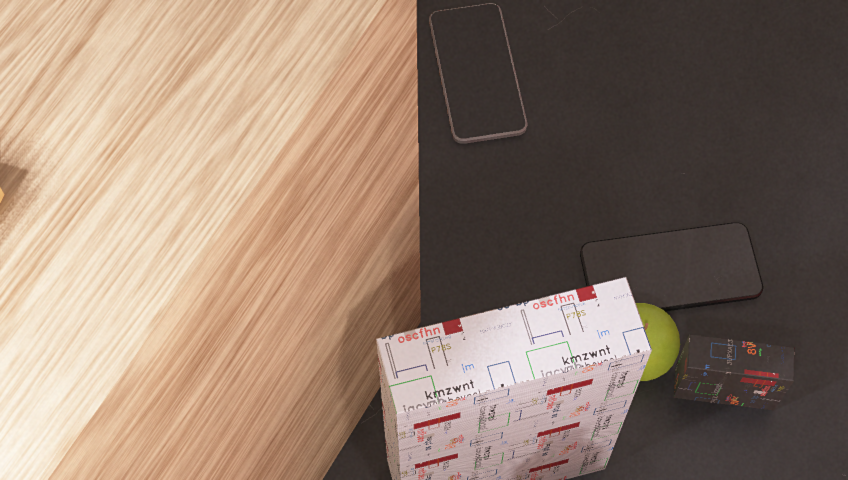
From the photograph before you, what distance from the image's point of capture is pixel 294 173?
0.79 metres

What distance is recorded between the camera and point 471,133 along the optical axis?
1.38 metres

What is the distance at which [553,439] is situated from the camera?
3.659 feet

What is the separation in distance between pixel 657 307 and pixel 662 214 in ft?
0.41

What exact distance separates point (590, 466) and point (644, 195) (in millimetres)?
280

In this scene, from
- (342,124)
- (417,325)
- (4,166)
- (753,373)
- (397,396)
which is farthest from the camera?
(417,325)

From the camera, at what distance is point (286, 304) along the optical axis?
898 millimetres

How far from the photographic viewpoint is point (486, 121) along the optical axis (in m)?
1.38

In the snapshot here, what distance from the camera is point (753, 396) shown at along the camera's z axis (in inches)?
48.79

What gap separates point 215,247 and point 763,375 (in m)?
0.61

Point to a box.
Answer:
[734,372]

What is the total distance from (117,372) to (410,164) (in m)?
0.36

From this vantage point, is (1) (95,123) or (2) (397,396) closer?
(1) (95,123)

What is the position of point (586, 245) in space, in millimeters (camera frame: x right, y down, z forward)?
(151, 5, 1325)

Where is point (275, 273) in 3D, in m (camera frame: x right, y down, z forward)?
(-0.088, 0.020, 0.848)

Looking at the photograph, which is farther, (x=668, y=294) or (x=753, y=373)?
(x=668, y=294)

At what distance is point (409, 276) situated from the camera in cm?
117.4

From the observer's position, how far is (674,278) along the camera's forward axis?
1.31 metres
